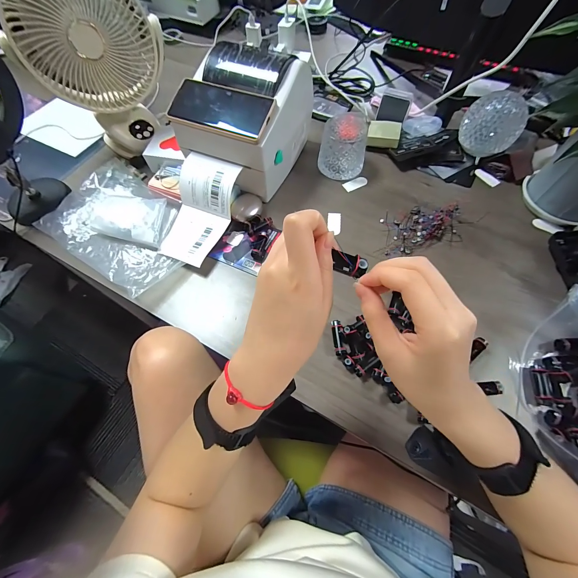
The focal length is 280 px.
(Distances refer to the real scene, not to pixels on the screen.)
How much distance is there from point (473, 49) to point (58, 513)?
5.983 ft

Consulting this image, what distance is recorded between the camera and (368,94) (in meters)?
0.687

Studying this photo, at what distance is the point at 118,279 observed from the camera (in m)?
0.457

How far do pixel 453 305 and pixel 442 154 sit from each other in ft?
1.715

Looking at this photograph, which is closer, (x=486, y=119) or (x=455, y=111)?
(x=486, y=119)

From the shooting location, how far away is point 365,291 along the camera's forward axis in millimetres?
211

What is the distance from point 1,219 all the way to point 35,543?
3.927 feet

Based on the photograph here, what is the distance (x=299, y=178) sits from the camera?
0.573 metres

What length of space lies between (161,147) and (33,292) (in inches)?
48.84

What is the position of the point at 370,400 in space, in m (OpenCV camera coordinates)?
(0.109, 0.148, 0.373)

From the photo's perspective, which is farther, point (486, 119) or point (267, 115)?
point (486, 119)

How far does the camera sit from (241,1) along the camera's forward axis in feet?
2.609

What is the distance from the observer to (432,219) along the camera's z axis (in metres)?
0.490

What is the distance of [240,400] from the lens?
224 mm

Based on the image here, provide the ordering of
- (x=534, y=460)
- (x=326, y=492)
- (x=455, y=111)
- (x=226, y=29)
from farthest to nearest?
(x=226, y=29) → (x=455, y=111) → (x=326, y=492) → (x=534, y=460)

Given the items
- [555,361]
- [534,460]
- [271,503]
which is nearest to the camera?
[534,460]

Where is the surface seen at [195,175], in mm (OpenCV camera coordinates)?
(-155, -188, 468)

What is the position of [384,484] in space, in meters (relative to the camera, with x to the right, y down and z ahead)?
(0.159, 0.324, 0.468)

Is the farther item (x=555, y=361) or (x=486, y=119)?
(x=486, y=119)

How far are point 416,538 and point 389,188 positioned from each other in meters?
0.574

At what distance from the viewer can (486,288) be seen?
17.61 inches

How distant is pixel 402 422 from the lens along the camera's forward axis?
0.352 m
